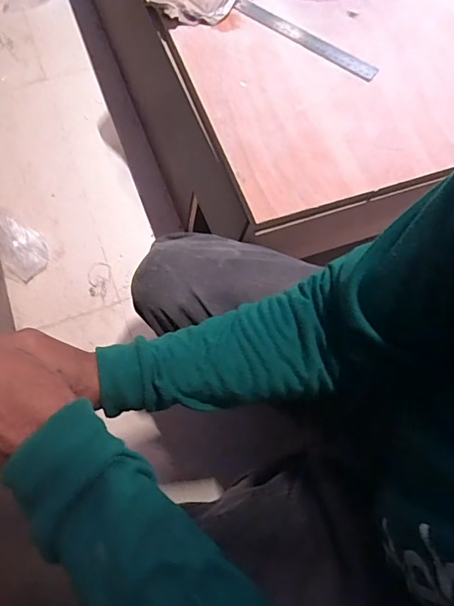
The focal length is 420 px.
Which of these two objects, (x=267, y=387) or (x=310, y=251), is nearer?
(x=267, y=387)

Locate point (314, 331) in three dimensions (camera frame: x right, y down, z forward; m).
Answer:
(0.071, 0.022, 0.390)

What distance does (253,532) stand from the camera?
459 mm

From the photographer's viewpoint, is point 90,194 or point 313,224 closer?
point 313,224

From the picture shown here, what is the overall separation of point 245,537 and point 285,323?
228 millimetres

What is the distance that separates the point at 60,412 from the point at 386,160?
49.3cm

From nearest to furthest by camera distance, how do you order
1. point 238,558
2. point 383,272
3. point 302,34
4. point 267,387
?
point 383,272 → point 267,387 → point 238,558 → point 302,34

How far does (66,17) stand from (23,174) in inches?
19.98

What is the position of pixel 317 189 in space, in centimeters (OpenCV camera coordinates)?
(10.5, -14.2, 53.5)

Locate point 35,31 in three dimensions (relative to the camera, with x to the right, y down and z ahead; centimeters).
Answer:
(-50.3, -71.8, 98.7)

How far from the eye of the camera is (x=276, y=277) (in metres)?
0.49

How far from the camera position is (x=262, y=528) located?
460 mm

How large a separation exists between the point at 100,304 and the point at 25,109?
518mm

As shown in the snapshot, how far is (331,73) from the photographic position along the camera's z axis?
1.961ft

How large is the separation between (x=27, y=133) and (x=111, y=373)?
77.4 cm

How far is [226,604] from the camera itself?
23.6 centimetres

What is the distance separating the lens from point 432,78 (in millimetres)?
610

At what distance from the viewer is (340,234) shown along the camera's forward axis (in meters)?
0.66

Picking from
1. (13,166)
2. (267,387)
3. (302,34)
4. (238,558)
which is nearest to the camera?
(267,387)

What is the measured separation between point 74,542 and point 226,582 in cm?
8.6

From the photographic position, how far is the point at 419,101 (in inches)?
23.35

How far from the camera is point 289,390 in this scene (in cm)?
40.6

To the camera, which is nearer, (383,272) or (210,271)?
(383,272)
